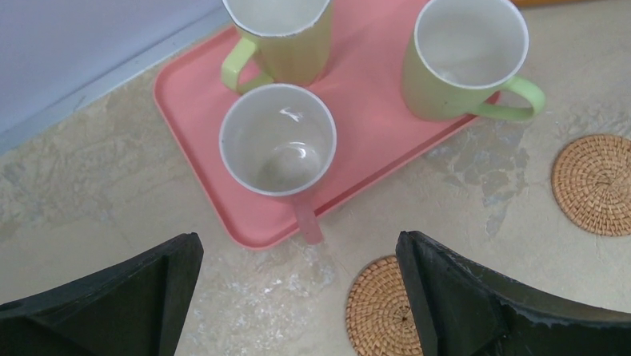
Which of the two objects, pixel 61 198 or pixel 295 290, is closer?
pixel 295 290

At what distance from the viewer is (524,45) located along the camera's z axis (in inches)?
9.52

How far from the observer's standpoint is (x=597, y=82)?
1.113 feet

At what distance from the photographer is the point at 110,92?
1.211ft

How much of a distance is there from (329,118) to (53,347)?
7.71 inches

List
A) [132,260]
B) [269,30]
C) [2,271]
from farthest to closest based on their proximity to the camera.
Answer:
[2,271] > [269,30] > [132,260]

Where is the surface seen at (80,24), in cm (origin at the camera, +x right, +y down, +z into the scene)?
(-22.5, -14.7, 32.9)

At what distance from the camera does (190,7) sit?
378mm

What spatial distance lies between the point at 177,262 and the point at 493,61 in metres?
0.268

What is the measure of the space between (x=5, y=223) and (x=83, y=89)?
0.159 metres

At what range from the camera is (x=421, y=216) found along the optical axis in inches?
12.84

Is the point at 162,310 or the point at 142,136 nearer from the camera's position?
the point at 162,310

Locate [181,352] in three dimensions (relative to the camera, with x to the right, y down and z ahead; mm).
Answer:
(-124, 163, 317)

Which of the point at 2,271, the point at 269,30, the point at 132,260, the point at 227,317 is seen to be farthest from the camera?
the point at 2,271

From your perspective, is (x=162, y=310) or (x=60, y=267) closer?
(x=162, y=310)

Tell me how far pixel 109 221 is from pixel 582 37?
0.517 metres

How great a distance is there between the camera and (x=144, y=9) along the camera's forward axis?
1.158ft

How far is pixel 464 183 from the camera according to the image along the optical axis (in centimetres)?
32.9

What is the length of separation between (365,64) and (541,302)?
320mm

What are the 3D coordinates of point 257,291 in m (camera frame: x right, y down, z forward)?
(-0.055, 0.107, 0.323)

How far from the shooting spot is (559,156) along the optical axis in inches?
12.78

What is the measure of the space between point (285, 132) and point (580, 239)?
0.290 metres

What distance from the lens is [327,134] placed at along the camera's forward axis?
0.247 m
